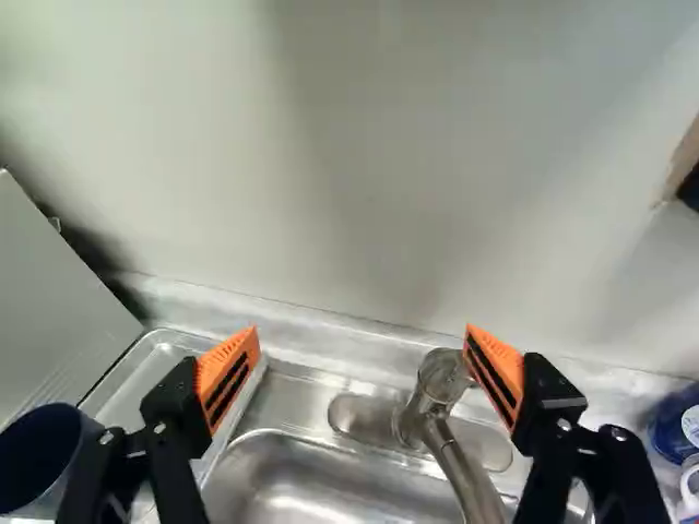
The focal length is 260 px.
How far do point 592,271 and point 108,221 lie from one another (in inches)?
25.10

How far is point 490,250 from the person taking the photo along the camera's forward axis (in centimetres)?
27.9

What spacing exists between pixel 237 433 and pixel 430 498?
31.1cm

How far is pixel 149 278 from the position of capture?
0.459 meters

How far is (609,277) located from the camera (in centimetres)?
27.0

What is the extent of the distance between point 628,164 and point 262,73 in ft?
0.986

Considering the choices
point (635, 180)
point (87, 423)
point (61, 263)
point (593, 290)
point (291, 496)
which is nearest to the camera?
point (635, 180)

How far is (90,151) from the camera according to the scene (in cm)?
30.5

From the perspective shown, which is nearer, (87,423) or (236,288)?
(87,423)

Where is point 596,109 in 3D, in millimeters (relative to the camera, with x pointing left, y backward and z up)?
(-168, -181, 116)

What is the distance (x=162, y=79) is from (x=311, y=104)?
143 mm

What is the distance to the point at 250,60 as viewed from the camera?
0.680 ft

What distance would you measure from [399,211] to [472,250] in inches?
3.60

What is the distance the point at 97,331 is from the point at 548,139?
0.588m

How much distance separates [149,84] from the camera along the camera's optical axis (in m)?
0.237

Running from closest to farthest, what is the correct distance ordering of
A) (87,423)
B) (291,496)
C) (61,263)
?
(87,423) < (61,263) < (291,496)

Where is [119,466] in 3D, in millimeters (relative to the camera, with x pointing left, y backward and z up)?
(95, -99, -77)

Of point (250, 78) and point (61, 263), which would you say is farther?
point (61, 263)

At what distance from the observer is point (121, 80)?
239 mm

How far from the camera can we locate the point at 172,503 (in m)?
0.079

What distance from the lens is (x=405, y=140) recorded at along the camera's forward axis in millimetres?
224

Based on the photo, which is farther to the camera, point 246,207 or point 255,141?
point 246,207

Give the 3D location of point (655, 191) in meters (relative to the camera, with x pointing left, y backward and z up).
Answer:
(-0.242, -0.206, 0.066)
